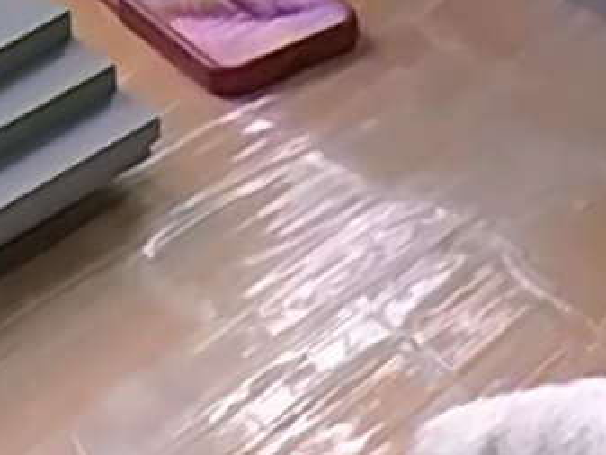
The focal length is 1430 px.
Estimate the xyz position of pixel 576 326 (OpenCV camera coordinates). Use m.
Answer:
(0.096, 0.035, 0.512)

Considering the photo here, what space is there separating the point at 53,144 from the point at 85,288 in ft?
0.219

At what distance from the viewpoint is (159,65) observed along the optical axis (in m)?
0.630

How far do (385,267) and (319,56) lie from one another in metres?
0.139

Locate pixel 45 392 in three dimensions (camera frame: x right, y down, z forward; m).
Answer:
(-0.086, 0.055, 0.473)

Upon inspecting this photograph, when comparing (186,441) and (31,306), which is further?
(31,306)

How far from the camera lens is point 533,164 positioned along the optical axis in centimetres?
59.5

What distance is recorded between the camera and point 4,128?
0.552 meters

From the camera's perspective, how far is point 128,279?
1.692 ft

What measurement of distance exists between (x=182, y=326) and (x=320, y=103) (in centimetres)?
16.3

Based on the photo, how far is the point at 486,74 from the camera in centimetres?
62.5

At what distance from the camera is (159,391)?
0.474 metres

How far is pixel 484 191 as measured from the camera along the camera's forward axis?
0.589 metres

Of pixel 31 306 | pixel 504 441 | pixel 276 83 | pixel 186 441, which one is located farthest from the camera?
pixel 276 83

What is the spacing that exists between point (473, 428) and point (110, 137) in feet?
0.802

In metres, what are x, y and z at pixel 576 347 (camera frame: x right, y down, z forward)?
(0.094, 0.042, 0.501)

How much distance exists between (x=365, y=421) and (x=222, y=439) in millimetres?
49

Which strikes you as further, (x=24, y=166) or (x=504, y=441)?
(x=24, y=166)

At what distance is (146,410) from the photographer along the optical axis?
0.467 metres

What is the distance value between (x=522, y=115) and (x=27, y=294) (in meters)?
0.226

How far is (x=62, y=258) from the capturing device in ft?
1.735

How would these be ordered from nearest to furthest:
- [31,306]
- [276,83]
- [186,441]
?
[186,441] < [31,306] < [276,83]
